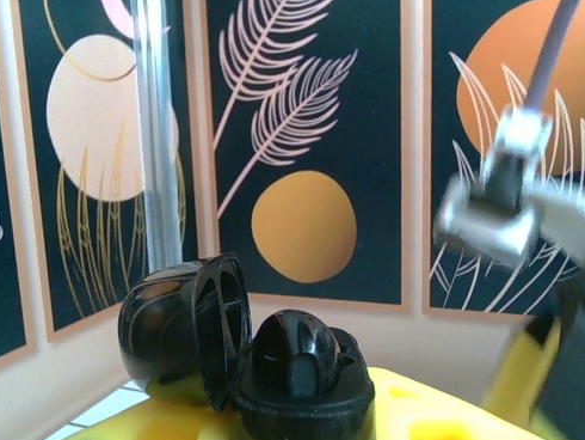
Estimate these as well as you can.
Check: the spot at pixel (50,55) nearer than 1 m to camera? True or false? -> True
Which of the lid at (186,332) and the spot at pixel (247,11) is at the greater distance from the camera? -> spot at pixel (247,11)
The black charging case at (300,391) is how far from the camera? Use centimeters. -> 6.7
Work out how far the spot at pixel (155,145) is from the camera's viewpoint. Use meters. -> 0.802
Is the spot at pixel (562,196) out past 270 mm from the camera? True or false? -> False
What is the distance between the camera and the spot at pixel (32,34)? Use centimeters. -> 59.8
